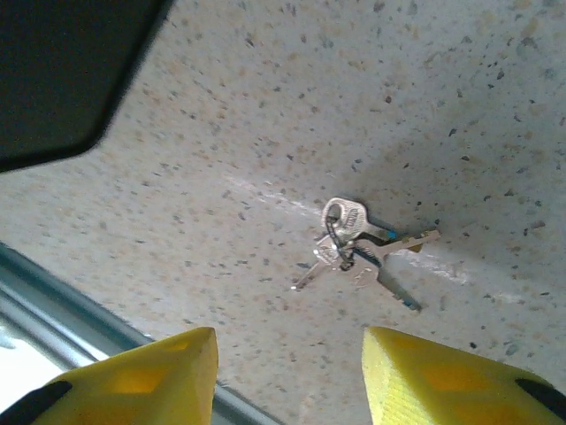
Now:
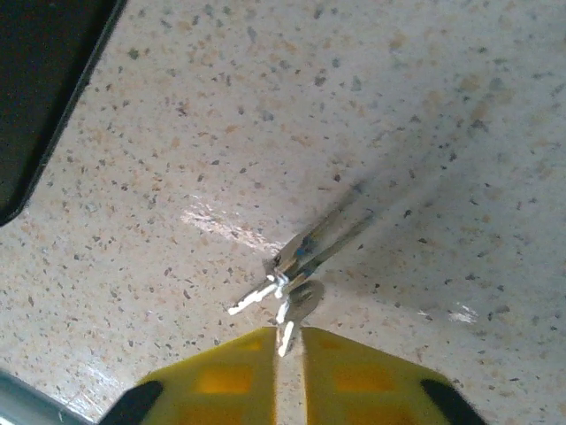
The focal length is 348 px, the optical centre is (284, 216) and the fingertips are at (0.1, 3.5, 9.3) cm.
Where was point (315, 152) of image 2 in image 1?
[369, 75]
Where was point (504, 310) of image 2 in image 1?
[540, 225]
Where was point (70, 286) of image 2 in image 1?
[138, 211]
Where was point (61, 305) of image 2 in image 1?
[129, 228]
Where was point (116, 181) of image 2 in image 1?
[185, 111]
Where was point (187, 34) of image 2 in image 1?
out of view
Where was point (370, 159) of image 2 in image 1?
[421, 81]
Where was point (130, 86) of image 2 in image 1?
[204, 20]
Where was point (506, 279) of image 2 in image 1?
[544, 194]
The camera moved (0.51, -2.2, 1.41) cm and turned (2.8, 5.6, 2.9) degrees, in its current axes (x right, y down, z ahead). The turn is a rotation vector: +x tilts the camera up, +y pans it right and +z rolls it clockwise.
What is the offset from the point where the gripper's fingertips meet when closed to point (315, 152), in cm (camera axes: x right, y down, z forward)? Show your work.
Match in image 1: (369, 75)
Lens distortion: small
With the camera's turn undone = (369, 75) rotated by (-2.8, -5.6, -2.9) degrees = (326, 94)
Disparity in y = 94 - 152 = -58 px
Pixels from centre = 94 - 216 = -122 px
Depth = (focal length * move down - pixels from centre * move ahead) / disparity = (348 * (-2.2) - (-122) * 1.41) / (-58) = (-765.6 - (-172.02)) / (-58) = -593.58 / (-58) = 10.2 cm
Right of the camera = (x - centre x) * depth / focal length = (315 - 284) * 10.2 / 348 = 0.9 cm
Down from the camera = (y - centre y) * depth / focal length = (152 - 216) * 10.2 / 348 = -1.9 cm
Offset = (right, down, depth) - fingertips = (0.9, -1.9, 10.2) - (0.1, 3.5, 9.3) = (0.8, -5.4, 0.9) cm
Would the fingertips close on that exact spot? no
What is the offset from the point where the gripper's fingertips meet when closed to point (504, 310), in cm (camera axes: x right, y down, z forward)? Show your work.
Match in image 1: (540, 225)
Lens distortion: small
With the camera's turn undone = (540, 225) rotated by (-2.8, -5.6, -2.9) degrees = (492, 230)
Disparity in y = 230 - 310 = -80 px
Pixels from centre = 230 - 216 = 14 px
Depth = (focal length * move down - pixels from centre * move ahead) / disparity = (348 * (-2.2) - 14 * 1.41) / (-80) = (-765.6 - 19.74) / (-80) = -785.34 / (-80) = 9.8 cm
Right of the camera = (x - centre x) * depth / focal length = (504 - 284) * 9.8 / 348 = 6.2 cm
Down from the camera = (y - centre y) * depth / focal length = (310 - 216) * 9.8 / 348 = 2.6 cm
Offset = (right, down, depth) - fingertips = (6.2, 2.6, 9.8) - (0.1, 3.5, 9.3) = (6.1, -0.9, 0.5) cm
Would the fingertips close on that exact spot? no
